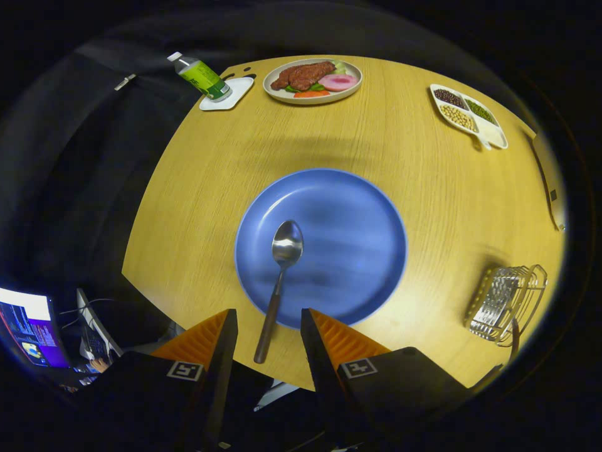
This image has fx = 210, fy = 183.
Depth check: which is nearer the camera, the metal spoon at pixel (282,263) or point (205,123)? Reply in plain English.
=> the metal spoon at pixel (282,263)
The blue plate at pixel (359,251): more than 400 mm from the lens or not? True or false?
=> False.
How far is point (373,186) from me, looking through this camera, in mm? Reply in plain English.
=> About 224 mm.
